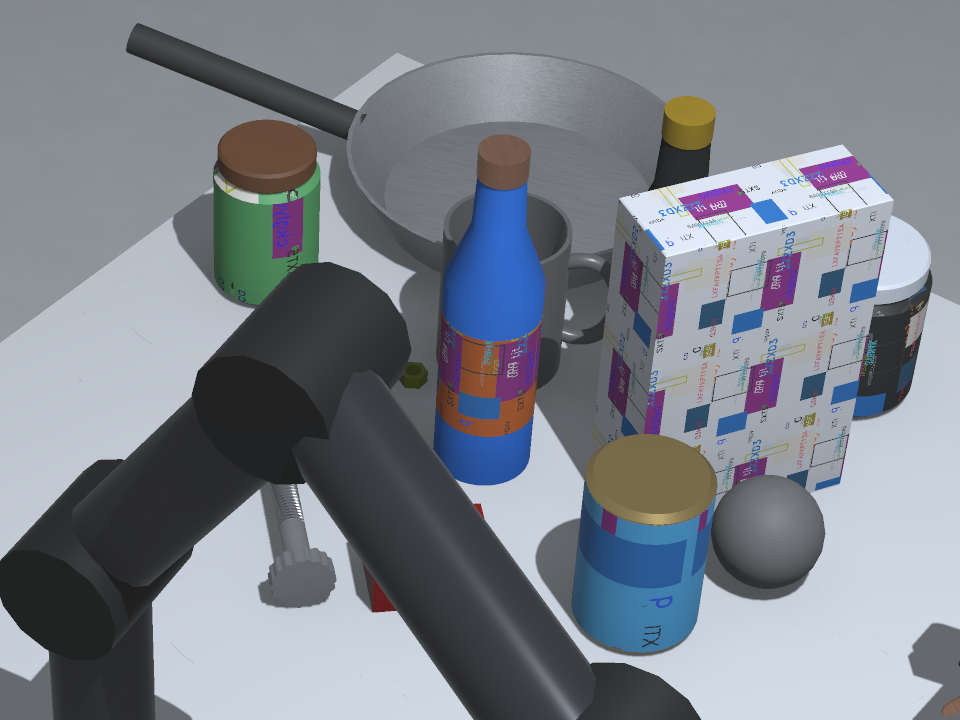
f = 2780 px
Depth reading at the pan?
6.5 ft
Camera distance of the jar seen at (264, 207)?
5.8 ft
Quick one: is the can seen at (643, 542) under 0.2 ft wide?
No
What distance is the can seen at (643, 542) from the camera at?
5.0 ft
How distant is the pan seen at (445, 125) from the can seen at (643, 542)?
1.7 ft
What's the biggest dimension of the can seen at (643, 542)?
0.4 ft
